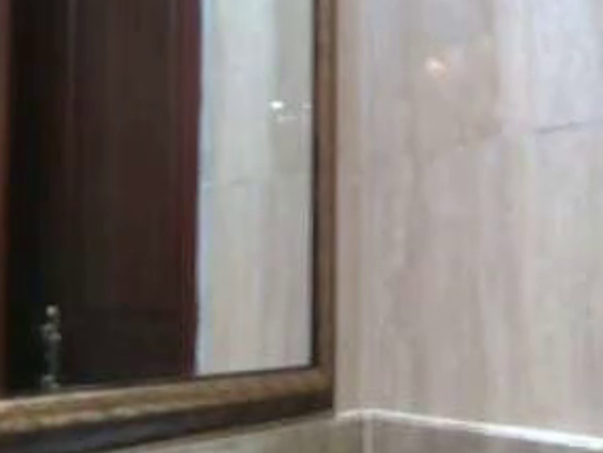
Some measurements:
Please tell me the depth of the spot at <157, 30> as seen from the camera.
1.489m
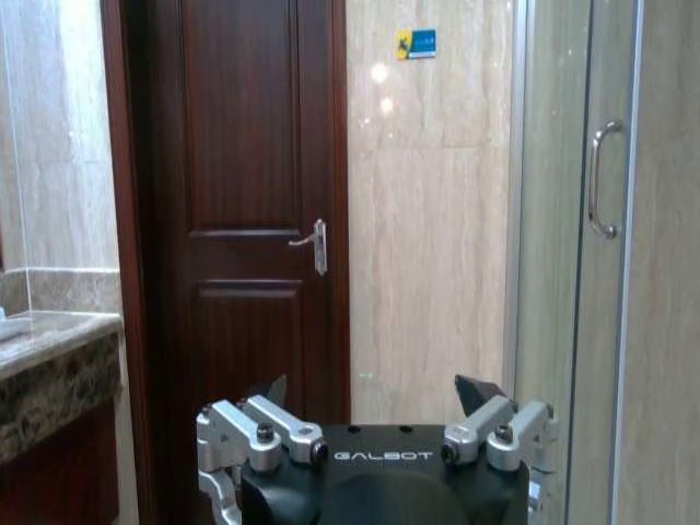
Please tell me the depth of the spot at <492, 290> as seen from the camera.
1.126m
